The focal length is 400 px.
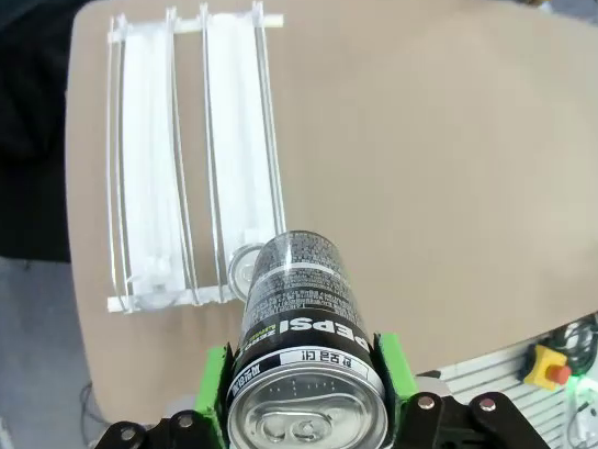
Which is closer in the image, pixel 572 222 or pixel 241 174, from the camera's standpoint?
pixel 241 174

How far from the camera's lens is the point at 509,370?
0.68m

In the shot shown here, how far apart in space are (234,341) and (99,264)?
19.5cm

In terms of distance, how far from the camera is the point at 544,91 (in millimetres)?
590

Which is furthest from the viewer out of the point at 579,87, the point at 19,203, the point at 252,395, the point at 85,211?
the point at 19,203

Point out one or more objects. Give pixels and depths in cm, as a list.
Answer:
- white dispenser [150, 164]: 46.9 cm

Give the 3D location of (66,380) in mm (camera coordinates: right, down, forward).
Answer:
(-848, 566, 1205)

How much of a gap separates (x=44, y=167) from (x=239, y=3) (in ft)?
2.34

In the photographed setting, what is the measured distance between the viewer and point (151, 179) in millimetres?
468

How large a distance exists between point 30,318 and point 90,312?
3.558 ft

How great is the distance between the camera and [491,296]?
21.19 inches

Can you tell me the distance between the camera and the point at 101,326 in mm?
444

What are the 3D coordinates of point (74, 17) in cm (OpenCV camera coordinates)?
(-46.5, -43.8, 66.1)

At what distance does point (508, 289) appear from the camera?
0.54 metres

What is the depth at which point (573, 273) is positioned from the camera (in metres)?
0.57

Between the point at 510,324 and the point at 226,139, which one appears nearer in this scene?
the point at 226,139

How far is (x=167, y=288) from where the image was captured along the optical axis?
0.46m

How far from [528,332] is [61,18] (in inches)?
41.61
